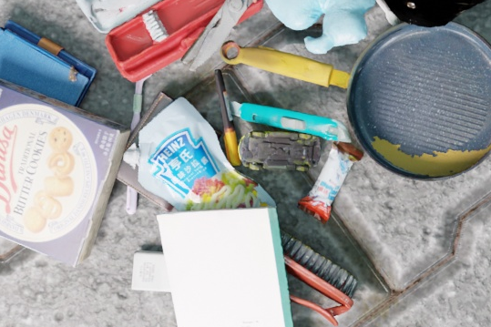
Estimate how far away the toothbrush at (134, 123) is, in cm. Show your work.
Edges: (139, 80), (131, 214)
Real size parallel to the image plane ≈ 17.0 cm
Size in pixels = √((139 − 131)² + (214 − 80)²) = 134 px
Focal length ≈ 840 px
Depth = focal length × real size ÷ size in pixels = 840 × 17.0 ÷ 134 = 106.6 cm
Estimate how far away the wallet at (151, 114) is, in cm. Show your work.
Edges: (162, 92), (160, 208)
Real size parallel to the image plane ≈ 14.5 cm
Size in pixels = √((162 − 160)² + (208 − 92)²) = 116 px
Depth = focal length × real size ÷ size in pixels = 840 × 14.5 ÷ 116 = 105.0 cm
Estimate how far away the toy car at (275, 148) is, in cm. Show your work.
Edges: (238, 149), (321, 152)
Real size parallel to the image plane ≈ 10.3 cm
Size in pixels = √((321 − 238)² + (152 − 149)²) = 83 px
Depth = focal length × real size ÷ size in pixels = 840 × 10.3 ÷ 83 = 104.2 cm
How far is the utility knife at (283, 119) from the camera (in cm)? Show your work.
Edges: (230, 106), (349, 134)
Real size parallel to the image plane ≈ 15.1 cm
Size in pixels = √((349 − 230)² + (134 − 106)²) = 122 px
Depth = focal length × real size ÷ size in pixels = 840 × 15.1 ÷ 122 = 104.0 cm
